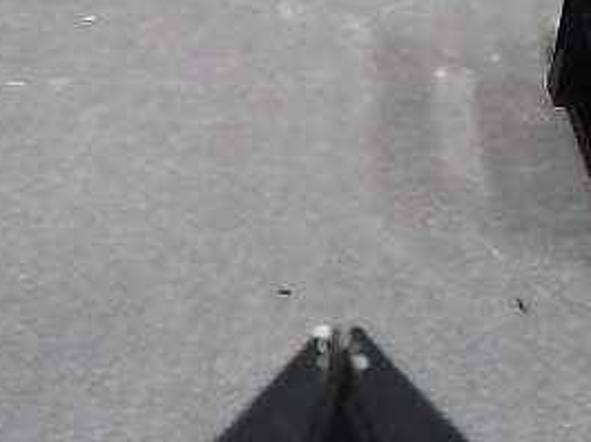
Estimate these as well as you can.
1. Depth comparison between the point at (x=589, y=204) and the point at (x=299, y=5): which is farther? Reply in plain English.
the point at (x=299, y=5)
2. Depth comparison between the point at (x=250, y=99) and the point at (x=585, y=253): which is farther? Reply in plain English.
the point at (x=250, y=99)
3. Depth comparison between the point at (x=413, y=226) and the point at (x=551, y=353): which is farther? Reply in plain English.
the point at (x=413, y=226)
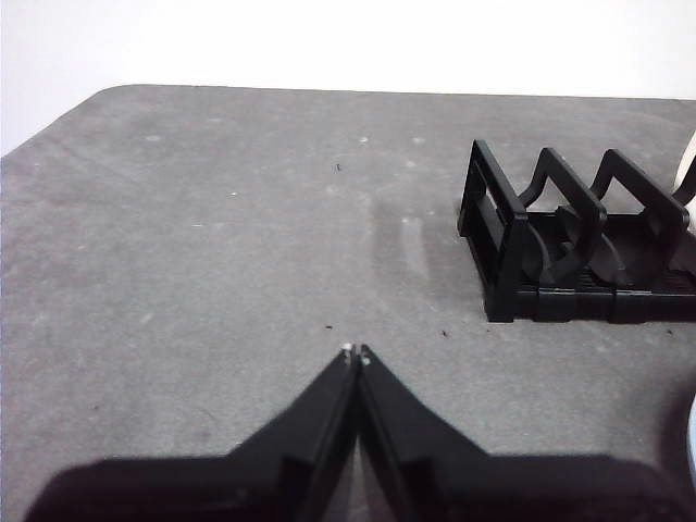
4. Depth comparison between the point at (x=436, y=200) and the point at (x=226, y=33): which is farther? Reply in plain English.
the point at (x=226, y=33)
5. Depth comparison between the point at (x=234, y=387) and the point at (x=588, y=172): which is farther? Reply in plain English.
the point at (x=588, y=172)
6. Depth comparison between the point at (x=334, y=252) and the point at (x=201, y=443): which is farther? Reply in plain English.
the point at (x=334, y=252)
